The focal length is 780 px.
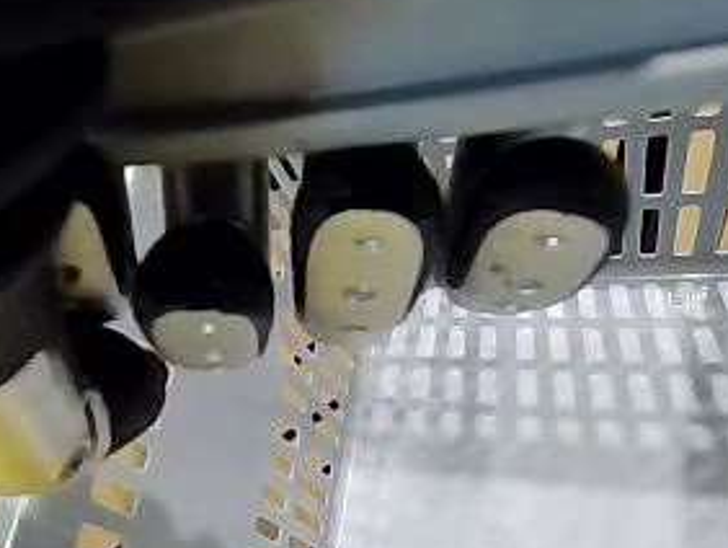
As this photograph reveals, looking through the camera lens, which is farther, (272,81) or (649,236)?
(649,236)

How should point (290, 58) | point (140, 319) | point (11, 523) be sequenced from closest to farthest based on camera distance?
point (290, 58), point (140, 319), point (11, 523)

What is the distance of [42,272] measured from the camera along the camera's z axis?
7.0cm

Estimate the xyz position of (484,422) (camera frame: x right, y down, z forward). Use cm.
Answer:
(5.2, 6.6, 35.6)

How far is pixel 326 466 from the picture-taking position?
0.343 m

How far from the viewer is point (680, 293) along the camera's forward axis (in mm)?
366

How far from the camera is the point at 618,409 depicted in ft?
1.141

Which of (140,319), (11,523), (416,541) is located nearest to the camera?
(140,319)

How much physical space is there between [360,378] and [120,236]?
11.57 inches

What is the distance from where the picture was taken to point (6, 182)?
57 millimetres

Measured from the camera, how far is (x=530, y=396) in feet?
1.176

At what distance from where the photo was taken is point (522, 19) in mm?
72

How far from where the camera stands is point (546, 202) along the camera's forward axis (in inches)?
3.64

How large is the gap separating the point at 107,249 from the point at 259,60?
0.099 feet

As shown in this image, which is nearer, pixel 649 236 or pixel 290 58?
pixel 290 58

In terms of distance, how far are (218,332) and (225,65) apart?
3.8cm

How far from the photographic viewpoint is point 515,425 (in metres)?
0.353

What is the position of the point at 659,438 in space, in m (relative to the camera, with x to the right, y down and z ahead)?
(0.116, 0.067, 0.338)

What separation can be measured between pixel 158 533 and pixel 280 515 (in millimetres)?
70

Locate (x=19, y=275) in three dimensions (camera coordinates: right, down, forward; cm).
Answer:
(-3.0, 0.0, 6.5)

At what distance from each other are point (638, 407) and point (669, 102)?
28.9 cm

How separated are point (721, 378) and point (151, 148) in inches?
12.47
